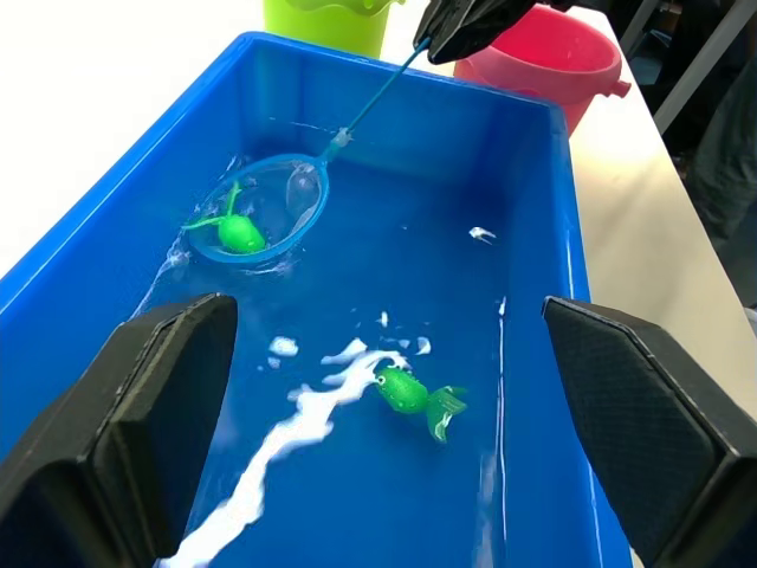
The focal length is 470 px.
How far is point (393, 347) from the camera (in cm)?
20.2
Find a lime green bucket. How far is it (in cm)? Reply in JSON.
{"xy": [350, 26], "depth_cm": 29.7}
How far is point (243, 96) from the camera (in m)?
0.251
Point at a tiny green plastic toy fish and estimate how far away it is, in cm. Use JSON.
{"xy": [403, 391], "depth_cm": 17.8}
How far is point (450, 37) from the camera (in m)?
0.248
